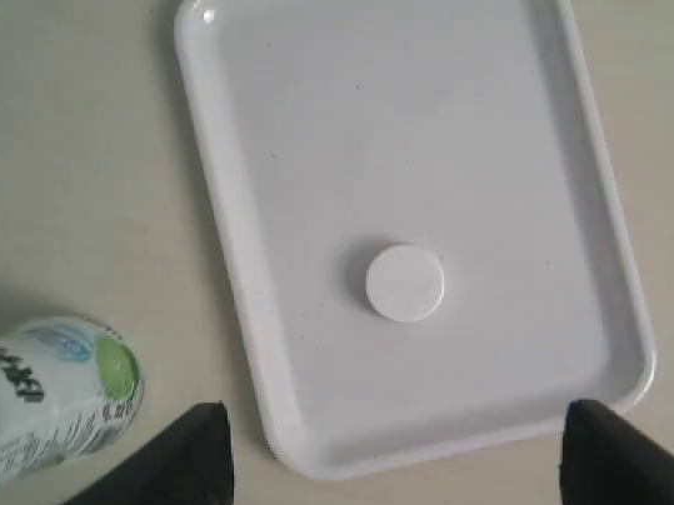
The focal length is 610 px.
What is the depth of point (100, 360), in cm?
27.6
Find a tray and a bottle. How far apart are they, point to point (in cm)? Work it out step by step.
Tray: at (364, 128), depth ≈ 31.8 cm
Bottle: at (66, 375), depth ≈ 24.7 cm
Difference in the image plane ≈ 16.3 cm
Depth difference = 31.8 - 24.7 = 7.1 cm
Total distance = sqrt(difference in the image plane^2 + depth difference^2) = sqrt(16.3^2 + 7.1^2) = 17.8 cm
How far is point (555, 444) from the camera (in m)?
0.312
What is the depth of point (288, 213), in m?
0.316
